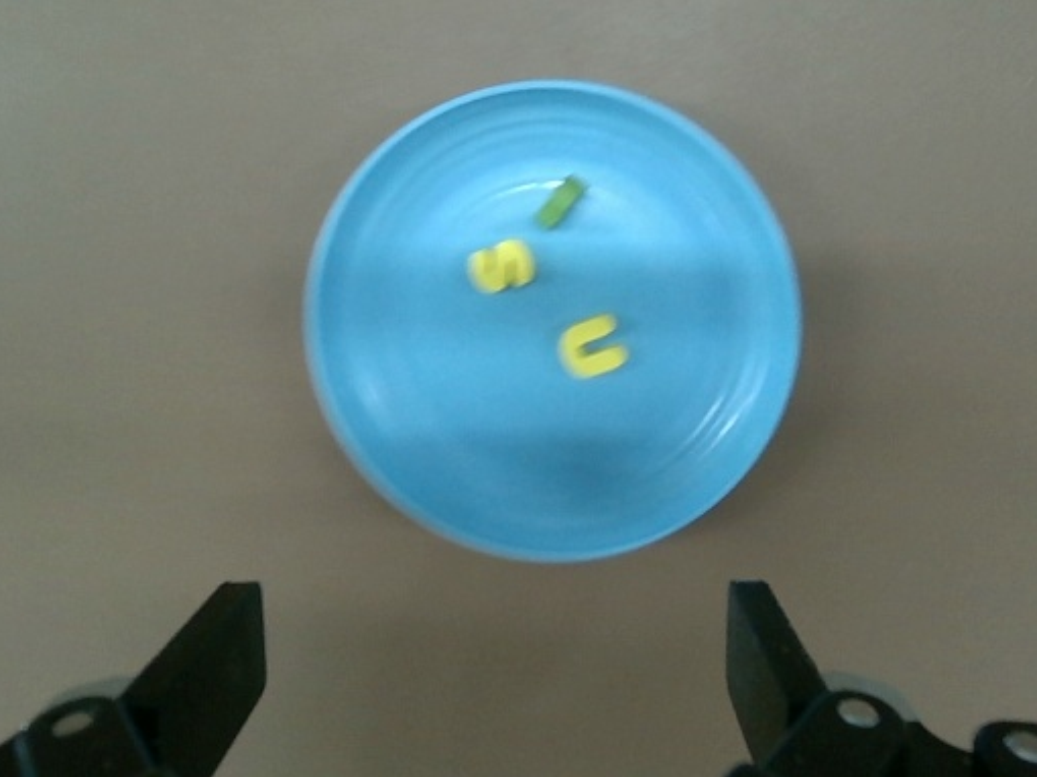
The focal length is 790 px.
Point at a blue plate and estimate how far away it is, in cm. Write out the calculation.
Pixel: (452, 403)
Endpoints: (306, 321), (798, 321)
Size in the image = 798 - 306 = 492 px
Physical size ≈ 19.7 cm
Depth = focal length * physical size / size in the image = 790 * 19.7 / 492 = 31.6 cm
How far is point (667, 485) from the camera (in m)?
0.333
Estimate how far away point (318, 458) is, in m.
0.362
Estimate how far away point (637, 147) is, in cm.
31.0
